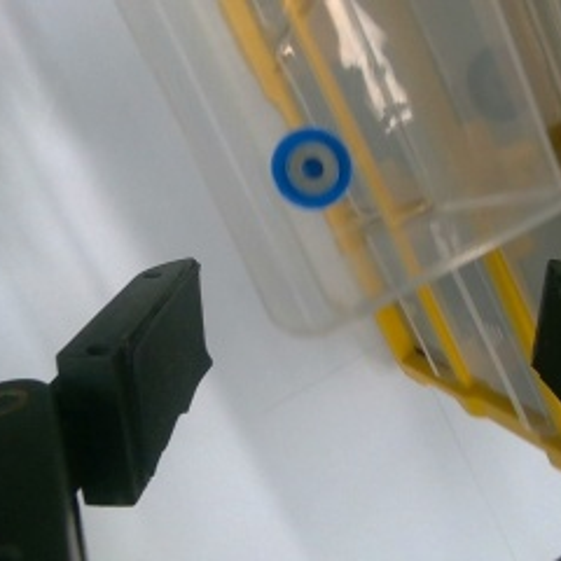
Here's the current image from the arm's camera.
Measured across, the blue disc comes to 2.8 centimeters.
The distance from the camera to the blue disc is 17.8 centimeters.
